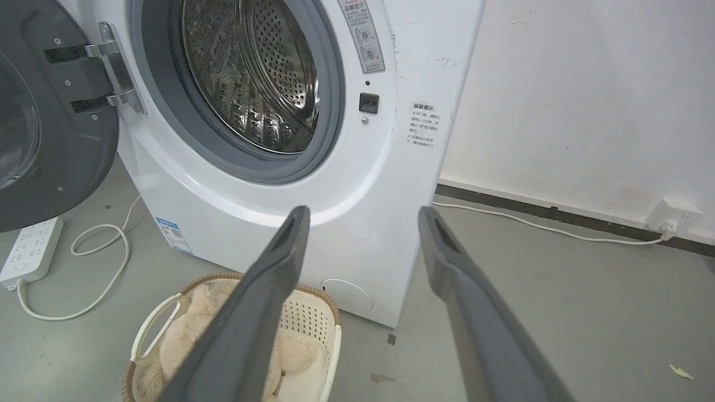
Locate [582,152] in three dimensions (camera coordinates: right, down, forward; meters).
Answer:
(0.626, -0.124, 0.732)

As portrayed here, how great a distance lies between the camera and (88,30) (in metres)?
0.384

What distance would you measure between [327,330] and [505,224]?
652 millimetres

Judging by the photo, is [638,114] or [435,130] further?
[638,114]

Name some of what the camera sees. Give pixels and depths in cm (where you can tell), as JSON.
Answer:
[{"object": "plush", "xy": [190, 329], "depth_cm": 41.4}, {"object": "white power strip", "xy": [31, 248]}, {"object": "socket", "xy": [673, 215]}]

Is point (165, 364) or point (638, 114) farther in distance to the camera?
point (638, 114)

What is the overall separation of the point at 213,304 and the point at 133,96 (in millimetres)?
376

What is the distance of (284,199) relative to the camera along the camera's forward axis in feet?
1.549

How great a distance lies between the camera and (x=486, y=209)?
90.3 centimetres

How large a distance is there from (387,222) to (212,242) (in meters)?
0.433

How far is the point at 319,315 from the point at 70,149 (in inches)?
19.92

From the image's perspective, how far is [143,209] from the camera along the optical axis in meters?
0.867

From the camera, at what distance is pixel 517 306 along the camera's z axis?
24.99 inches

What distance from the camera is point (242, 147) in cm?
53.2

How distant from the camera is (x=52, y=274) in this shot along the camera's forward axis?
2.205ft

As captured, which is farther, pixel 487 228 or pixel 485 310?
pixel 487 228

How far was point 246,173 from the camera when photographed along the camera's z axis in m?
0.468

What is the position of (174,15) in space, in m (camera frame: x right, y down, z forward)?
(-0.283, -0.286, 0.415)
